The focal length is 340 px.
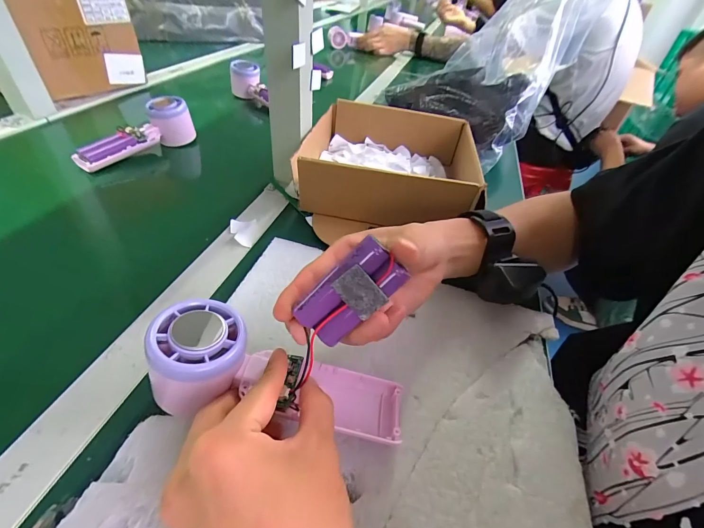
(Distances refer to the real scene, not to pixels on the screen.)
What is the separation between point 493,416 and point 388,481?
3.47 inches

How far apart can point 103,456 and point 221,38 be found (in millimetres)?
1171

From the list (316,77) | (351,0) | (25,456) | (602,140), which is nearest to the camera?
(25,456)

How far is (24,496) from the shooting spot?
19.3cm

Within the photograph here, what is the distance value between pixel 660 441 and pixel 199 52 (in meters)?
1.243

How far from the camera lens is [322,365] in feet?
0.798

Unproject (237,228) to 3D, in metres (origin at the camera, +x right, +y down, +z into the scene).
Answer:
(-0.128, -0.039, 0.377)

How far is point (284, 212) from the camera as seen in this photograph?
41.6 cm

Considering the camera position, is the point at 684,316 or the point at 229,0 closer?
the point at 684,316

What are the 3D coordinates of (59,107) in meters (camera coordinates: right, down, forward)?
(-0.484, -0.258, 0.562)

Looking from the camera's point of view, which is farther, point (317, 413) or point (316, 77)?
point (316, 77)

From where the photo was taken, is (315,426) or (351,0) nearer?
(315,426)

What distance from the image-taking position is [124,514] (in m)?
0.183

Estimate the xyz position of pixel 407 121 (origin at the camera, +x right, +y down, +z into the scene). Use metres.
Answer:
(0.083, -0.213, 0.507)

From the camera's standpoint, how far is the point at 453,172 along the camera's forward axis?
0.533 metres

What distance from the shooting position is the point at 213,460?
0.462ft

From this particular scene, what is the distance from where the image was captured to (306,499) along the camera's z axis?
5.61 inches

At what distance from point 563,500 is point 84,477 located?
287 millimetres

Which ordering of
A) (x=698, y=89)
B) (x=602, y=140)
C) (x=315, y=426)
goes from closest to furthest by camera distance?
(x=315, y=426)
(x=698, y=89)
(x=602, y=140)

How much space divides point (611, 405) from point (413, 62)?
3.785 ft

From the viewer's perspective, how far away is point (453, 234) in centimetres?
29.2

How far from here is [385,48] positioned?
43.21 inches

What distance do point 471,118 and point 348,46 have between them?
2.678 feet
